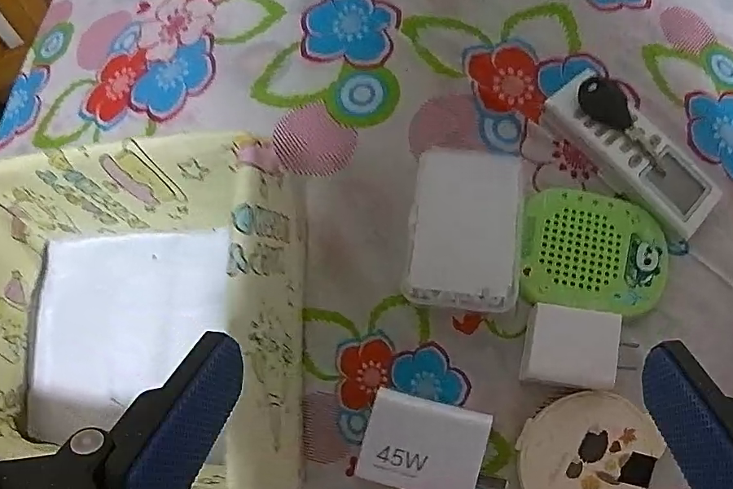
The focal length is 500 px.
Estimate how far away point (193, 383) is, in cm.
8.7
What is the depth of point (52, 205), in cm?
21.8
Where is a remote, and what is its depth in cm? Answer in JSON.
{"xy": [631, 152], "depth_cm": 28.5}
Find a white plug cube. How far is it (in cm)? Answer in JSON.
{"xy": [572, 345], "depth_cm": 23.3}
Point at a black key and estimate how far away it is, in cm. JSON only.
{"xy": [605, 107], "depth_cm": 28.9}
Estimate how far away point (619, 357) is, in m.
0.248
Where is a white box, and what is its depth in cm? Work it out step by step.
Pixel: (466, 230)
Edge pixels: (458, 310), (472, 150)
Size in pixels = sqrt((472 - 458)^2 + (310 - 150)^2) = 161 px
Actual size ≈ 8.5 cm
Distance from the camera = focal length * actual size / size in pixels = 500 * 8.5 / 161 = 26.4 cm
